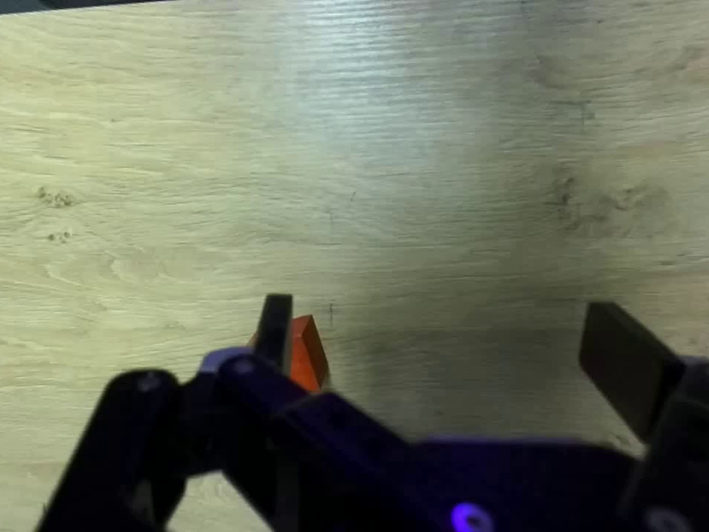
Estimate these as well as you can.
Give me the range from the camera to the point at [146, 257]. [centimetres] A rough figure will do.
37 cm
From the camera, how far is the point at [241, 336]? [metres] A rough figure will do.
0.38 m
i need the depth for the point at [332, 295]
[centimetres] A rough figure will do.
36 cm
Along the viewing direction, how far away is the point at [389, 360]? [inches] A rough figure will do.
15 in
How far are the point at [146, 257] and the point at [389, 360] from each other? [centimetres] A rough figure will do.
18 cm
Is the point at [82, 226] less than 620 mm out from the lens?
Yes
